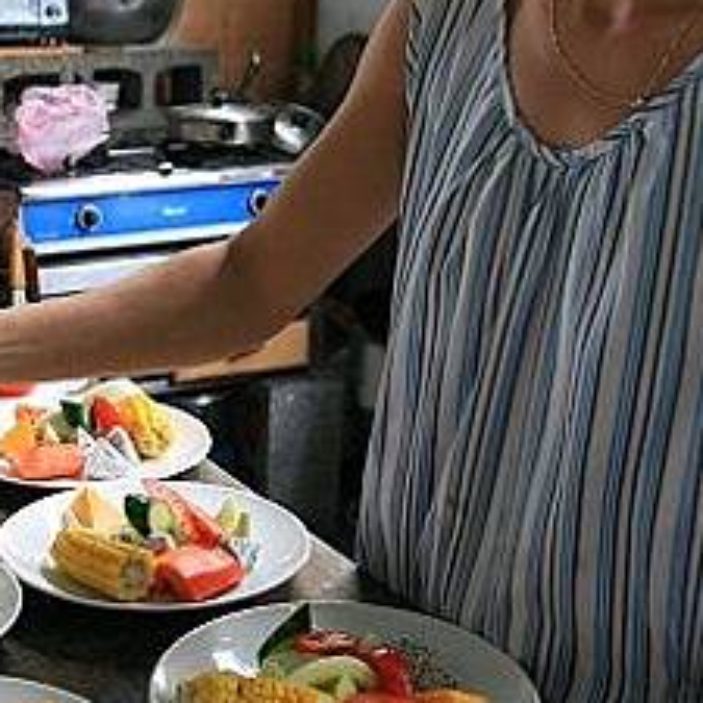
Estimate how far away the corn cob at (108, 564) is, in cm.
110.5
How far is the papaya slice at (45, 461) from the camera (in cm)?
136.6
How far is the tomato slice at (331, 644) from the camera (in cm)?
103.2
